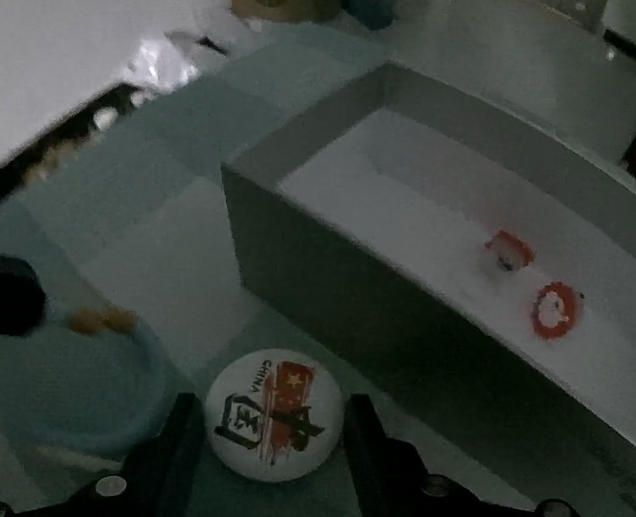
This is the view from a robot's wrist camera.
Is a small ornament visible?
Yes
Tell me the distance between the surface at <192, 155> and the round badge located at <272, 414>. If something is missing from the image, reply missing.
About 14.7cm, straight-line.
